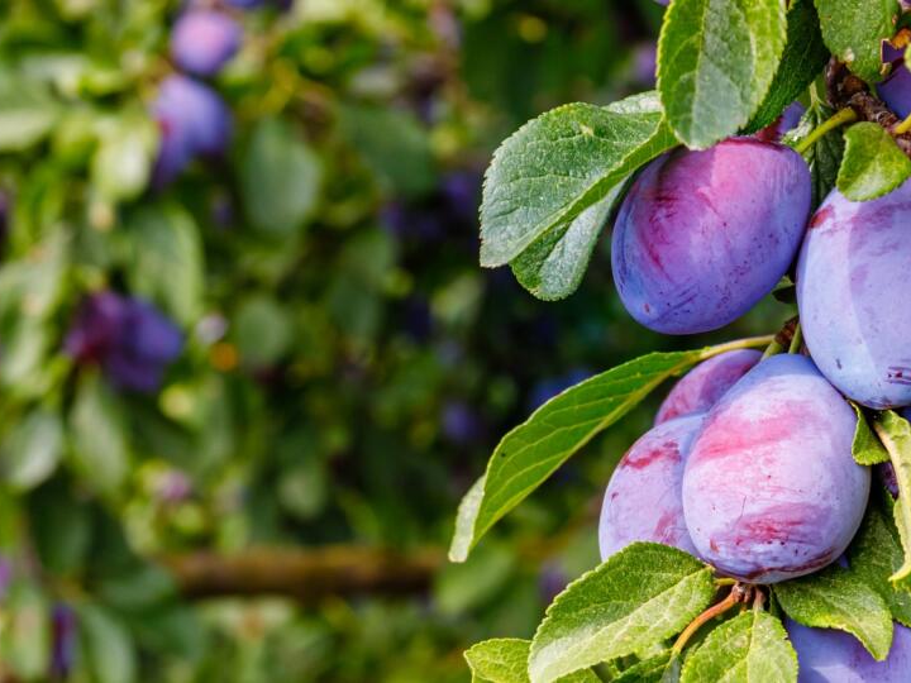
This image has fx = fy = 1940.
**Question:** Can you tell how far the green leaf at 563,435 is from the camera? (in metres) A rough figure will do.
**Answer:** 0.44

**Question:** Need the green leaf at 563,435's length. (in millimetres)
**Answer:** 86

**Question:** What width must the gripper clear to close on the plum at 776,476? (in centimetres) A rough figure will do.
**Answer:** 4

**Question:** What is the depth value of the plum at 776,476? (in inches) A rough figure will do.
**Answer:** 15

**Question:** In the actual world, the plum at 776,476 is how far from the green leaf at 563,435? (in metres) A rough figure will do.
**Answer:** 0.07

